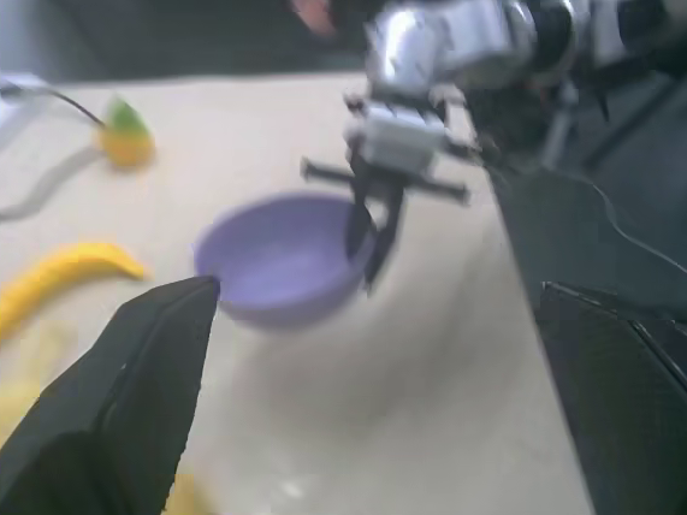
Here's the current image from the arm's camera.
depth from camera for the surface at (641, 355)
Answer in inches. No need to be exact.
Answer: about 3in
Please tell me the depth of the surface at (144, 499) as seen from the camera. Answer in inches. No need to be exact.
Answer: about 3in
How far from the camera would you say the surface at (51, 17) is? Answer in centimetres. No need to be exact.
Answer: about 89cm
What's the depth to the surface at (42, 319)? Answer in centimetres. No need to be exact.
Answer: about 44cm
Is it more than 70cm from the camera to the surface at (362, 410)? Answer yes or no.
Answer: no
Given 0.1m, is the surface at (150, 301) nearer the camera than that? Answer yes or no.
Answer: yes
